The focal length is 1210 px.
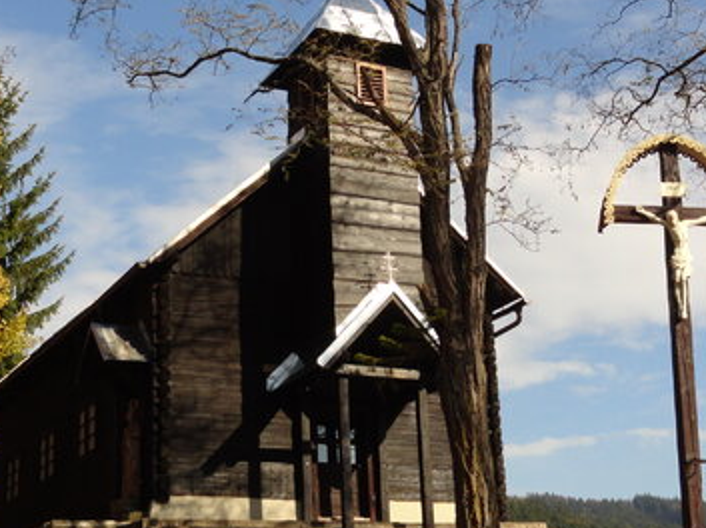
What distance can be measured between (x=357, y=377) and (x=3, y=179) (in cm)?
2132

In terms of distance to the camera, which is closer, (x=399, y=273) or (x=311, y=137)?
(x=311, y=137)

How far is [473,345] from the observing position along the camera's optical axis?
39.7ft

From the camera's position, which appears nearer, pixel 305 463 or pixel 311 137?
pixel 311 137

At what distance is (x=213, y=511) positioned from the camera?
21.3m

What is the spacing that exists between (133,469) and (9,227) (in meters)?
18.7

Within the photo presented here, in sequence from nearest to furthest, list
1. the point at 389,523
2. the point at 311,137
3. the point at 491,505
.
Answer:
the point at 491,505
the point at 311,137
the point at 389,523

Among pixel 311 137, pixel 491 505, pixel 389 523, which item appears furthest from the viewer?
pixel 389 523

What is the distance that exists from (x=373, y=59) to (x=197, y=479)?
8.89 meters

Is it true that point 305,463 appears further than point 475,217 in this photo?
Yes

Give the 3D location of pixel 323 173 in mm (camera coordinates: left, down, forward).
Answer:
(566, -1732, 22971)

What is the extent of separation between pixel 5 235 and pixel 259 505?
1950 centimetres

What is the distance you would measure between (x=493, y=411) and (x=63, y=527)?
8612 mm

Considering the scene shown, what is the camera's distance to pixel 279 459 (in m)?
22.0

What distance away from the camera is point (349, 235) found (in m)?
22.4

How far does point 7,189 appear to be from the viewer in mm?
39461

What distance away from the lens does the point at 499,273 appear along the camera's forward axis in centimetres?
2443

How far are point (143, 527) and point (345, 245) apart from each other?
6.06 meters

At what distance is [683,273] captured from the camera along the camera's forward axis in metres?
12.6

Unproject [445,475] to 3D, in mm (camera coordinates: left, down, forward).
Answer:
(-1760, 4019, 23131)

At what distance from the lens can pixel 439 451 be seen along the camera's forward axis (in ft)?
76.5

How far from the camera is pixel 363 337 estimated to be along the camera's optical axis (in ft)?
69.7

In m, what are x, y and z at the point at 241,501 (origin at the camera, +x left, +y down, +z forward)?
(1.97, 4.17, 21.56)
